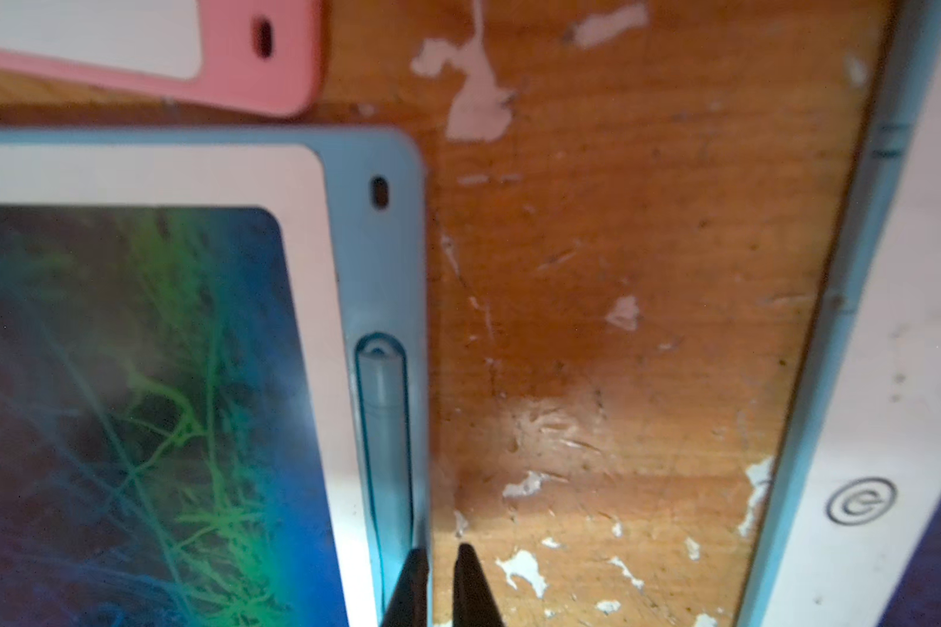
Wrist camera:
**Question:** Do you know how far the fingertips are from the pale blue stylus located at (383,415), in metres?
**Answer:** Approximately 0.041 metres.

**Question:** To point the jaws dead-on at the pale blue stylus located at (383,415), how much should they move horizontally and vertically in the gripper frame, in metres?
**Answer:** 0.014 metres left, then 0.038 metres up.

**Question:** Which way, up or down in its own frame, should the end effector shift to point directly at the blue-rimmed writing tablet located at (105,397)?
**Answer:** Up.

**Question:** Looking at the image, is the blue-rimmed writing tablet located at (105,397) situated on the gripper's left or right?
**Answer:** Left.

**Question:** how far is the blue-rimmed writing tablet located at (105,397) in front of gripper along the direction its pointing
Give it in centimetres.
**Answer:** Approximately 0.9 centimetres.

